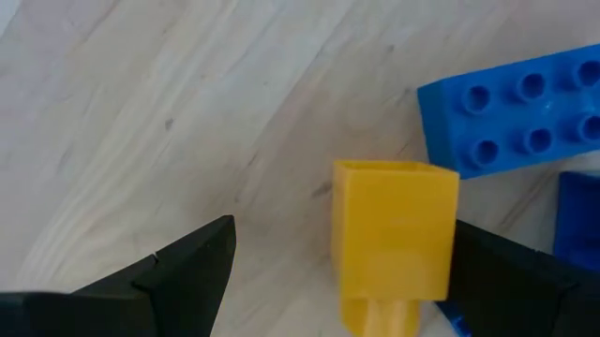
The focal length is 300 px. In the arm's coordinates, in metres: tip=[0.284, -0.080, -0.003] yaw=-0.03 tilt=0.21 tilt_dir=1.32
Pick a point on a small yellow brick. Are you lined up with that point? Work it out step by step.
Small yellow brick: at (394, 238)
Where the gripper would land: (330, 224)
Error right in the picture ≈ 0.014 m
Error up in the picture ≈ 0.003 m
Picture right, in the arm's axes = (cos(yaw), sin(yaw)) = (cos(-0.03), sin(-0.03)) = (1.000, -0.030)
Picture up, in the arm's axes = (-sin(yaw), cos(yaw)) = (0.030, 1.000)
Move = error right × picture right + error up × picture up = 0.014 × (1.000, -0.030) + 0.003 × (0.030, 1.000) = (0.014, 0.003) m
Goal = tip + move = (0.284, -0.080) + (0.014, 0.003) = (0.298, -0.077) m
Length of the move = √(0.014² + 0.003²) = 0.014 m
Lined up (within 0.02 m)? 0.014 < 0.02, so yes
